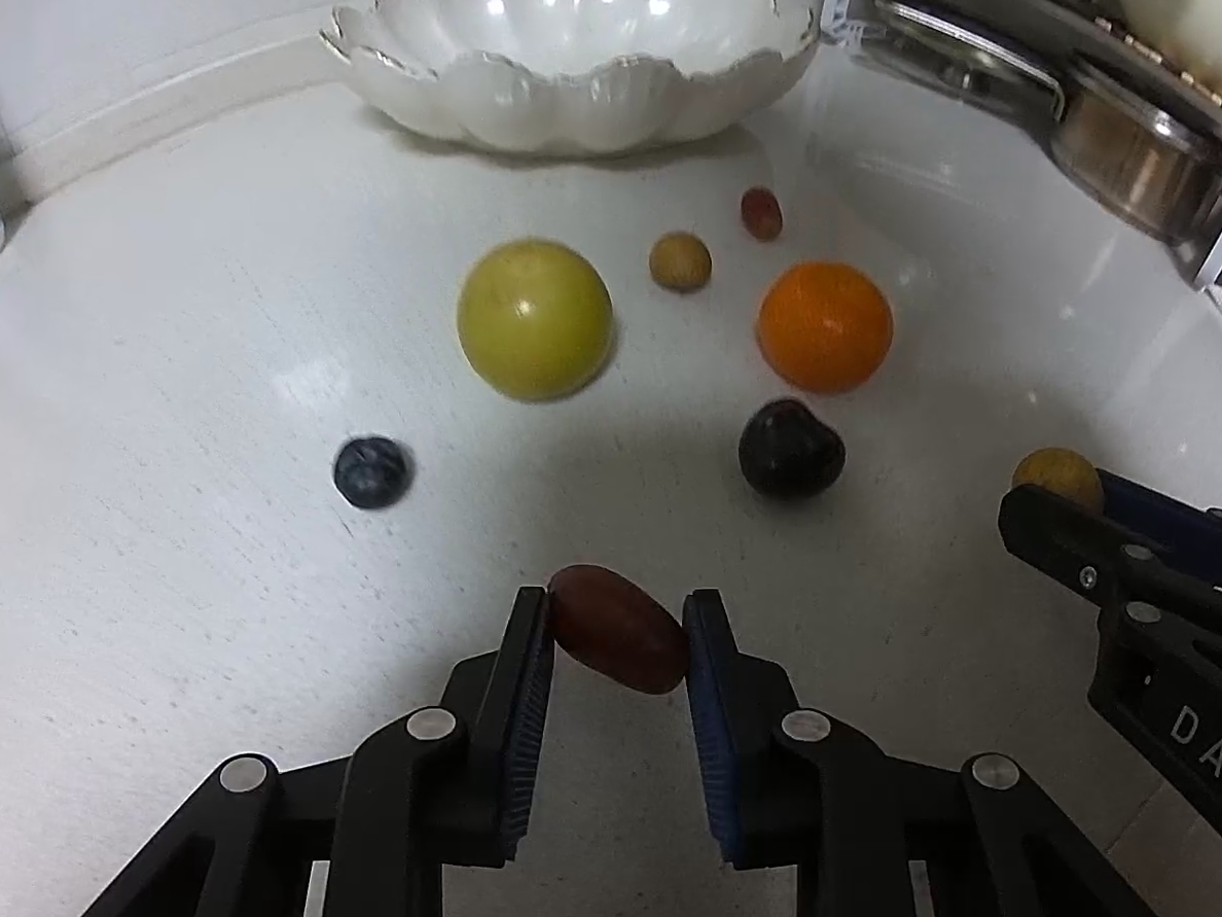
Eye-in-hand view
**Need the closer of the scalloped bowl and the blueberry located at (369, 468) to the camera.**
The blueberry, by the look of it.

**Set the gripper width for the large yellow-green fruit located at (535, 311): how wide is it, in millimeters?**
Roughly 46 mm.

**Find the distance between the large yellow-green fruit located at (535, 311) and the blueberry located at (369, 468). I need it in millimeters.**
64 mm or so.

